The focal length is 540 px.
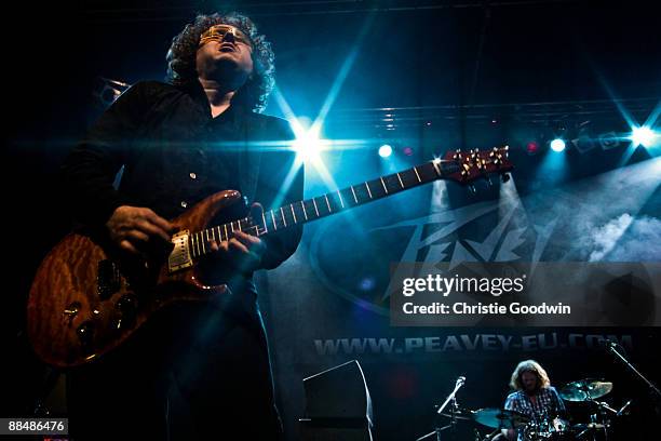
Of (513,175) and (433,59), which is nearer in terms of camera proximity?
(433,59)

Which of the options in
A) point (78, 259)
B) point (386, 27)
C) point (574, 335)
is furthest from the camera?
point (574, 335)

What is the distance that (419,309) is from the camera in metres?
7.66

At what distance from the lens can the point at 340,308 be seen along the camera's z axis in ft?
25.8

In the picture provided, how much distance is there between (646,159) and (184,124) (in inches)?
309

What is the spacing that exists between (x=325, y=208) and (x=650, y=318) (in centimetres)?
715

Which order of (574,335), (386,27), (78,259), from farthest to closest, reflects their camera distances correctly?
(574,335)
(386,27)
(78,259)

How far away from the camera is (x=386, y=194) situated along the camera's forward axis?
2.16m

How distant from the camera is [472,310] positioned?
7.59 metres

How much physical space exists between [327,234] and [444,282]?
1866 millimetres

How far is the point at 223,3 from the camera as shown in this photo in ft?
18.5

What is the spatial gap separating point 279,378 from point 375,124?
395 cm

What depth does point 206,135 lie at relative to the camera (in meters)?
2.21

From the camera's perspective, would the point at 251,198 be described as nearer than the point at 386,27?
Yes

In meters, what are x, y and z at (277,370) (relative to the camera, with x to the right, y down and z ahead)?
(-0.77, 2.16, 7.76)

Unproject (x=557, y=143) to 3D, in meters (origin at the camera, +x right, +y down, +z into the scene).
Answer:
(3.34, -1.13, 7.90)

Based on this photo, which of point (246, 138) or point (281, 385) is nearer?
point (246, 138)

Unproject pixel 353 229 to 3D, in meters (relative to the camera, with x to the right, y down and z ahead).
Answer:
(0.35, 0.14, 8.12)

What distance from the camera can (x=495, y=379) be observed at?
7672 millimetres

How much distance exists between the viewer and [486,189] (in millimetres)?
7988

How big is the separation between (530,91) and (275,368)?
528 centimetres

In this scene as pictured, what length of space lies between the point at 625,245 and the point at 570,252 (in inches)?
30.3

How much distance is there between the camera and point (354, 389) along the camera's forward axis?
4.02 meters
